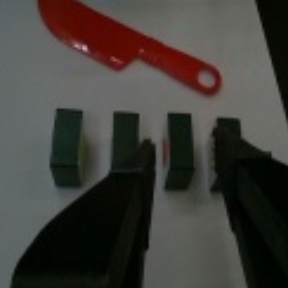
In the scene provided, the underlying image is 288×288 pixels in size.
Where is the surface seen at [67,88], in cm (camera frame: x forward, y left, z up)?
(32.8, 6.6, 3.7)

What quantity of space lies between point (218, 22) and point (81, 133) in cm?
16.8

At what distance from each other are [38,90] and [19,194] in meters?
0.069

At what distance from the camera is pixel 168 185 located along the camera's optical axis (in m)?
0.296

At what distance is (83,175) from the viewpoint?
1.001ft

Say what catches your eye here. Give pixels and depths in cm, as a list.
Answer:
- sushi roll (126, 138): 27.9 cm

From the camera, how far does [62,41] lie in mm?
342

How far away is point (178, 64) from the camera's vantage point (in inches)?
13.36

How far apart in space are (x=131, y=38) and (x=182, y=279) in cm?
16.8

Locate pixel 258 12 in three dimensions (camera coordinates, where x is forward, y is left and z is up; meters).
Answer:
(0.371, -0.120, 0.103)

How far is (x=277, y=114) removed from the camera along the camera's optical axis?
13.18 inches

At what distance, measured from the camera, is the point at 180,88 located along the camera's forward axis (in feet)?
1.103

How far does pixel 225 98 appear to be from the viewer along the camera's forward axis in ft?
1.104

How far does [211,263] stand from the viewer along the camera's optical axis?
0.956 ft

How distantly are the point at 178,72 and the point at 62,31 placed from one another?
0.111 metres
